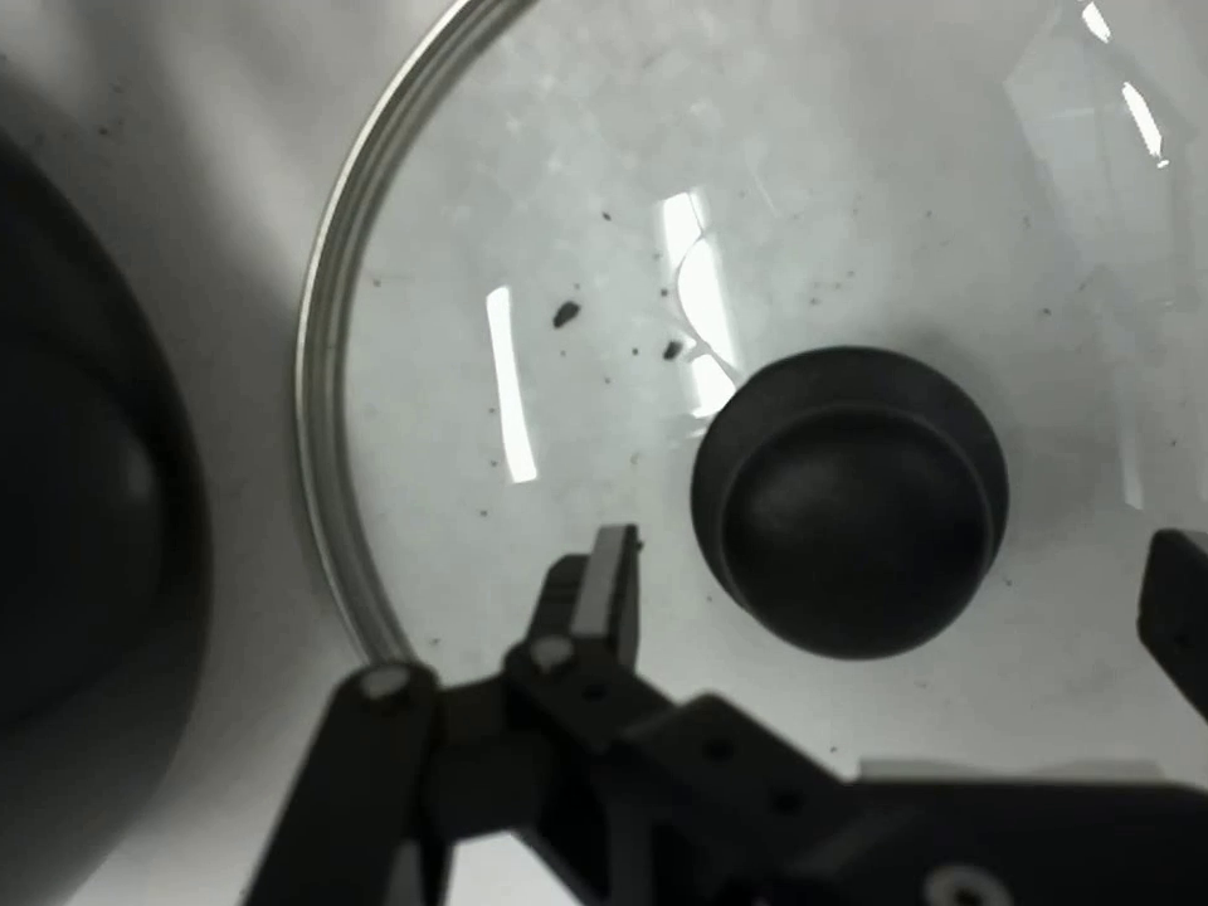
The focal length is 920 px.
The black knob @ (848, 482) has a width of 6.3 centimeters.
